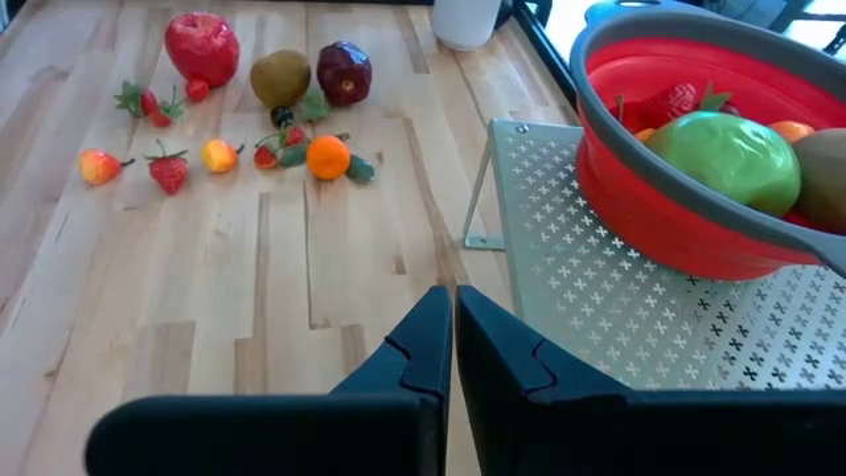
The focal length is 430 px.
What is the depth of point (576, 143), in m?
0.314
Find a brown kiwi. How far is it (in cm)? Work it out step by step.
Location: (280, 73)
Edges: (256, 92), (308, 66)
Span in the image = √((308 − 256)² + (92 − 66)²) = 58 px
Physical span ≈ 6.6 cm
Distance = focal length × physical span ÷ span in the image = 430 × 6.6 ÷ 58 = 48.9 cm
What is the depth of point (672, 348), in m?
0.217
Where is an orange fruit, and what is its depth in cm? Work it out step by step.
Location: (327, 154)
Edges: (328, 136), (328, 179)
Span in the image = 179 − 136 = 43 px
Physical span ≈ 4.2 cm
Distance = focal length × physical span ÷ span in the image = 430 × 4.2 ÷ 43 = 42.0 cm
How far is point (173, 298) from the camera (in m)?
0.349
